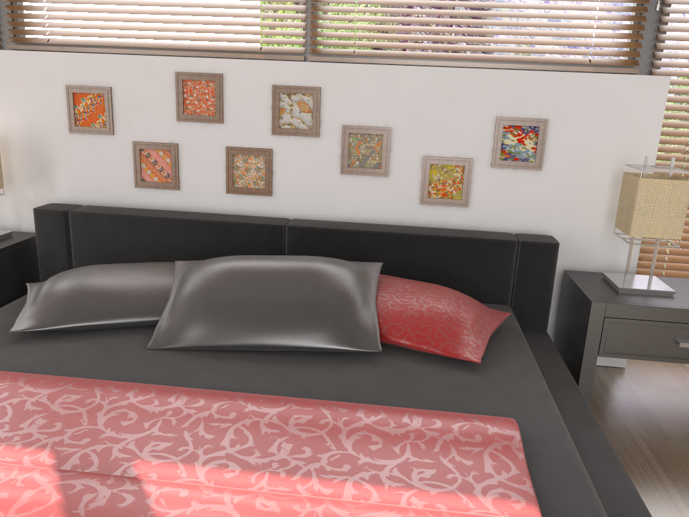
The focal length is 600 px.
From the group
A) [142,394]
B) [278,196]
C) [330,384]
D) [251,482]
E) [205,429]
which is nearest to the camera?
[251,482]

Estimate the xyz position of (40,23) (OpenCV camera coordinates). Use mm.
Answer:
(-1407, -1089, 2764)

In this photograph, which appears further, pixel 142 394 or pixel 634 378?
pixel 634 378

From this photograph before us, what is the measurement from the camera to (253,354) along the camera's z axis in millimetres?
1811

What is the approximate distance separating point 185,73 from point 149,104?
0.69 feet

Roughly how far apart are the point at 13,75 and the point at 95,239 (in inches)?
31.2

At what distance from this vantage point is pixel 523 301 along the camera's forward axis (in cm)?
236

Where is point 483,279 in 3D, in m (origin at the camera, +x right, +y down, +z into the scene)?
(0.55, 0.08, 2.36)

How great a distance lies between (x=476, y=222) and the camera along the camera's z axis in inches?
98.1

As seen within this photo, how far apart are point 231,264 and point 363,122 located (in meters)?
0.87

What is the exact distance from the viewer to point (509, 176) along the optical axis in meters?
2.43

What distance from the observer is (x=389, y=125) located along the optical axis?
2.43m

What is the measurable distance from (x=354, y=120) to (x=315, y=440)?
4.86 feet

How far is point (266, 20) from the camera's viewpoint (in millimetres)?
2700

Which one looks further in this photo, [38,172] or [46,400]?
[38,172]

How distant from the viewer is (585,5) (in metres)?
2.50

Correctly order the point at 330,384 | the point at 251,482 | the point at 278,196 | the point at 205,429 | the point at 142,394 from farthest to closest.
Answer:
the point at 278,196 → the point at 330,384 → the point at 142,394 → the point at 205,429 → the point at 251,482

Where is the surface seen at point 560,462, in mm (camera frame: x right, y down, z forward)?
(482, 457, 1334)

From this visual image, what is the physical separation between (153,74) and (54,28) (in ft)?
2.41

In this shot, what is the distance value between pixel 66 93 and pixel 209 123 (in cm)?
63

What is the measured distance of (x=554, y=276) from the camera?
2331 mm

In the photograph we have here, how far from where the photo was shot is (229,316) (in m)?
1.82
